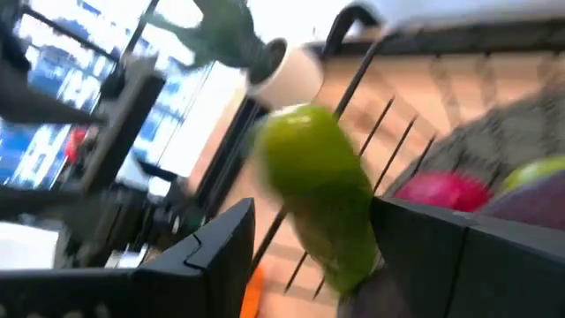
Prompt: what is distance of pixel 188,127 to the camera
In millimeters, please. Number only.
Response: 3010

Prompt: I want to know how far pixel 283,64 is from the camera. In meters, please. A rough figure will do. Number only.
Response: 0.38

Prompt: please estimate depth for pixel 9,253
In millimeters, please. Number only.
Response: 2445

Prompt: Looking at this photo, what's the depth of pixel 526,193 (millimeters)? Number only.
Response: 131

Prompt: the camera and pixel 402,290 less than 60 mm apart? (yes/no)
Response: No.

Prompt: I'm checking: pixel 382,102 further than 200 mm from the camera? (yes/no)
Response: Yes.

